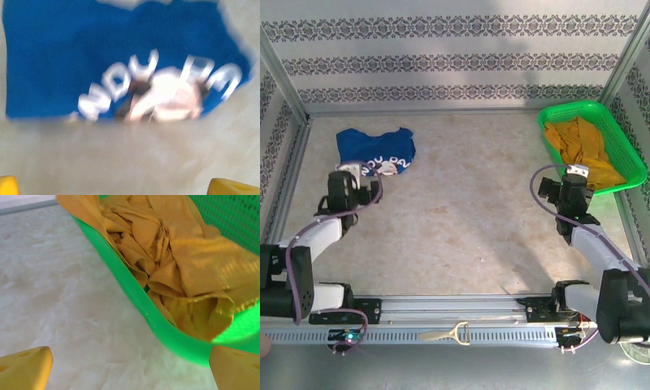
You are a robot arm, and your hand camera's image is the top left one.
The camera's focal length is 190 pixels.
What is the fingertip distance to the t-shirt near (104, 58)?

0.139 meters

